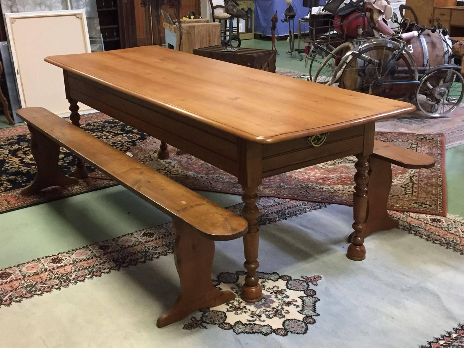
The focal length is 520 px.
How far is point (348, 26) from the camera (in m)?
5.27
